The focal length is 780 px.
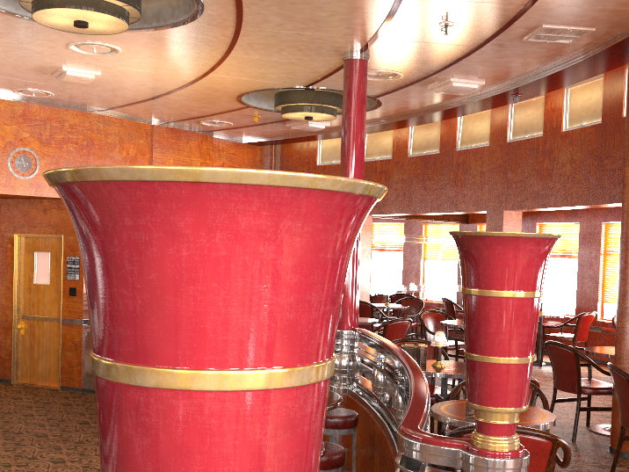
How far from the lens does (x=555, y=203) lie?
825 cm

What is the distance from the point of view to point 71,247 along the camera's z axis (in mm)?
9980

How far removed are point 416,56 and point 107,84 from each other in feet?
11.5

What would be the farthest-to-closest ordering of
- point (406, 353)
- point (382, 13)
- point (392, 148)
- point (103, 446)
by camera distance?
1. point (392, 148)
2. point (382, 13)
3. point (406, 353)
4. point (103, 446)

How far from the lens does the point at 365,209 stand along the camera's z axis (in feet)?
2.83

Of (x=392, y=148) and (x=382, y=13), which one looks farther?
(x=392, y=148)

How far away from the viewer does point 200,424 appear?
30.6 inches

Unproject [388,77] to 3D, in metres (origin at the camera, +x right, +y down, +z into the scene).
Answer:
(0.72, -1.53, 7.67)

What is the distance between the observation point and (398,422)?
4900 mm

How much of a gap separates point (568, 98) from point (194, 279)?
8063 millimetres

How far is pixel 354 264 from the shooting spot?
6632 millimetres

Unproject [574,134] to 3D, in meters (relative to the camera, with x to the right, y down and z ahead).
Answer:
(2.65, -1.03, 8.00)

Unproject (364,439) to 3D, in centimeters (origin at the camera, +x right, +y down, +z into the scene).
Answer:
(38, 157, 593)

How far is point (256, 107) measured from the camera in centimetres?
947

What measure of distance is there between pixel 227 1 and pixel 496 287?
352 centimetres

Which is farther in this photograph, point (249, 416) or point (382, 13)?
point (382, 13)

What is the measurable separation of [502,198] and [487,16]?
391cm

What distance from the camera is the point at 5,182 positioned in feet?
30.4

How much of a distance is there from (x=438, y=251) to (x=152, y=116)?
17.4 ft

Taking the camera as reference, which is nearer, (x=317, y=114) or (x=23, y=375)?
(x=317, y=114)

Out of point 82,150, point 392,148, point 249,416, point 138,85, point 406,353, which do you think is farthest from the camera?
point 392,148

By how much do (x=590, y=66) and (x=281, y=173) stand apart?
6523 millimetres

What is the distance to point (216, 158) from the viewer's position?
1194 cm
